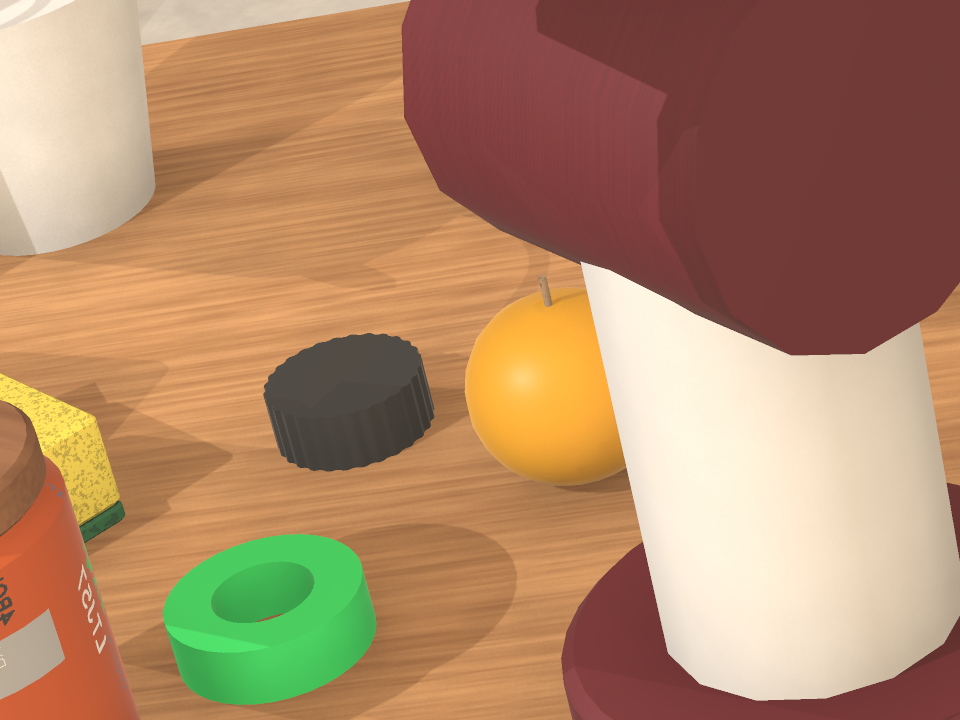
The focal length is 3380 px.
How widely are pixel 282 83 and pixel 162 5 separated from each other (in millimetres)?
2384

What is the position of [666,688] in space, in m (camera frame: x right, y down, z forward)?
(0.050, 0.088, 0.902)

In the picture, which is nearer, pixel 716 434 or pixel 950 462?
pixel 716 434

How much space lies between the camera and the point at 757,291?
31.11 inches

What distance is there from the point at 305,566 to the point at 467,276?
0.688ft

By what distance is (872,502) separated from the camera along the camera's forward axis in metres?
0.860

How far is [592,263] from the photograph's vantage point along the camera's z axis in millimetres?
845

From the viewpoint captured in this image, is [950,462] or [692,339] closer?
[692,339]

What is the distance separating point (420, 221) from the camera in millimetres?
1251

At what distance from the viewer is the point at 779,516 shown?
2.808 feet

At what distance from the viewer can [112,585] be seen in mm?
1074

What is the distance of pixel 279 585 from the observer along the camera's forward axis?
1.034m

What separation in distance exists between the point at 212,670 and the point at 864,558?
22.5 centimetres

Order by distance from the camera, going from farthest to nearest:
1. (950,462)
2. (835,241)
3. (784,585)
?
(950,462) > (784,585) > (835,241)

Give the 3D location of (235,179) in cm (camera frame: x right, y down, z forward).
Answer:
(-9.5, -7.0, 131.6)

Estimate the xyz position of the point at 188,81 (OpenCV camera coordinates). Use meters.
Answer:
(-0.121, -0.116, 1.409)

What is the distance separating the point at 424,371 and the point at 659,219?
1.131ft

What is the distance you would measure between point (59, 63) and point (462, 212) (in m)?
0.159

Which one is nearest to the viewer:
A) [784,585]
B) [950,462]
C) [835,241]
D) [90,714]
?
[835,241]

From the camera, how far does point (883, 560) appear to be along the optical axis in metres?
0.869

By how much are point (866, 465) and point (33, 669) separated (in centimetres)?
23.8

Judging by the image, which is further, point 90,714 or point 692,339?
point 90,714

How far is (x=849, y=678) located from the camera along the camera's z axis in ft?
2.892
